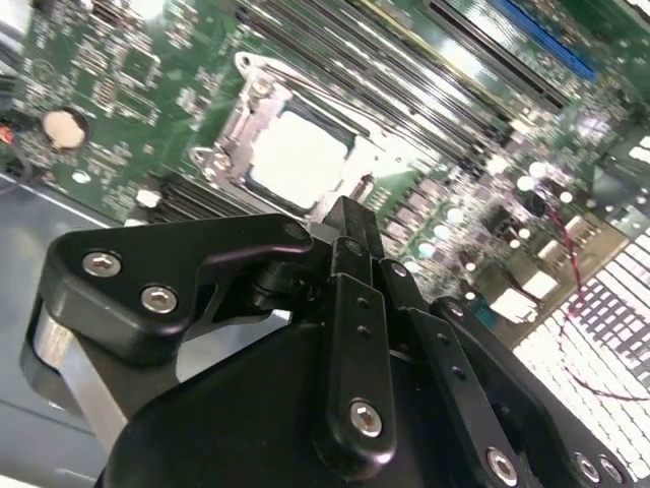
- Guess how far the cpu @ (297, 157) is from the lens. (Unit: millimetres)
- 216 millimetres
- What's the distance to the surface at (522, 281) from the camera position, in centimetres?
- 23.5 centimetres
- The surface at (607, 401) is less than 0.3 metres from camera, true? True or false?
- true
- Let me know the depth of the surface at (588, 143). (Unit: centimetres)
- 22.1 centimetres
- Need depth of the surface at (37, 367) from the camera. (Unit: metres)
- 0.075 metres
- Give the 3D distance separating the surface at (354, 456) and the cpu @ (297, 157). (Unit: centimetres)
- 17.7 centimetres
